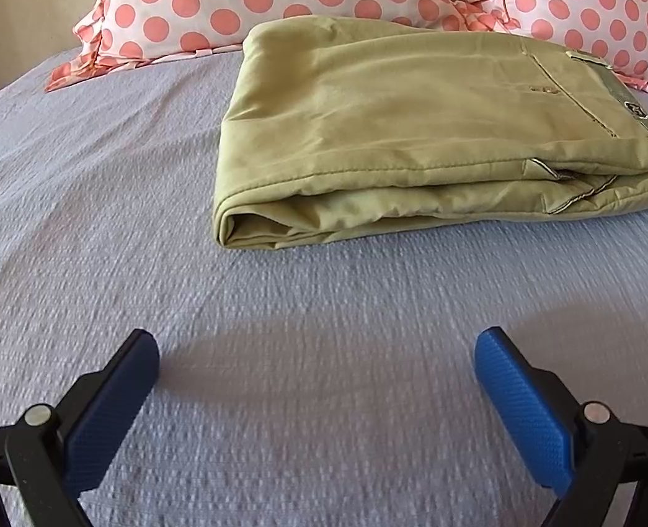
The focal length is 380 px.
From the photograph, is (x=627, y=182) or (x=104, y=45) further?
(x=104, y=45)

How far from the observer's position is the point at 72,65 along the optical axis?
0.324 meters

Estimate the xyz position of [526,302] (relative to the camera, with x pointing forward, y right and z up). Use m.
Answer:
(0.136, 0.080, -0.017)

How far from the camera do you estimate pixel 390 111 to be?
190 mm

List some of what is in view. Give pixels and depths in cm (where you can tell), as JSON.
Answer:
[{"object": "khaki cotton pants", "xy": [420, 135]}, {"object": "lilac textured bedspread", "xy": [72, 259], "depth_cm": 14.5}]

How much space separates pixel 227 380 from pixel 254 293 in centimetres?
3.6

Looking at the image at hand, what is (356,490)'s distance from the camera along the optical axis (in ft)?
0.309

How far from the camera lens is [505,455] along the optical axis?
3.85 inches

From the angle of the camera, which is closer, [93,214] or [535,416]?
[535,416]

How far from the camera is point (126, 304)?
0.134 meters

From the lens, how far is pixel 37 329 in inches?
4.73

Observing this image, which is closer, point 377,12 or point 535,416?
point 535,416

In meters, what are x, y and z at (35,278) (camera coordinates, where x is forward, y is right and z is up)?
(0.135, -0.129, -0.010)

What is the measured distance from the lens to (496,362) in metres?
0.100

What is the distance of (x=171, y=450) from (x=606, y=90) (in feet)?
1.232

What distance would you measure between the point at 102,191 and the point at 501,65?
293 mm

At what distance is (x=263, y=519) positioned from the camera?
8.8 cm

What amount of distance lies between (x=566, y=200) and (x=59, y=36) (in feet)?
2.393
